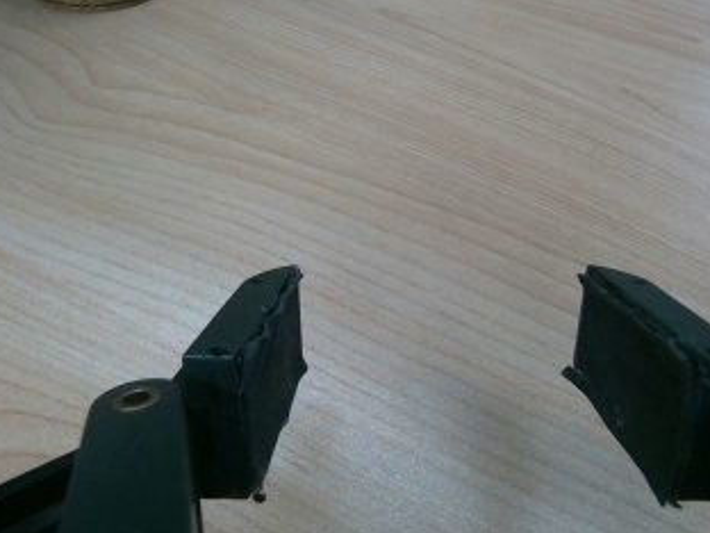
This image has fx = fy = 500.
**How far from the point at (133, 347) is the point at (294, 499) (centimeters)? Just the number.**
6.2

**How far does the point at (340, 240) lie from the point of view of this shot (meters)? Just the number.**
0.161

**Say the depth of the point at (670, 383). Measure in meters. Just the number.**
0.067

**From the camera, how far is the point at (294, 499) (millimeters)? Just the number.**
119

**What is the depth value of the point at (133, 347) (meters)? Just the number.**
0.142

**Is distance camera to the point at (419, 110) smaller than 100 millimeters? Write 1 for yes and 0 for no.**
0

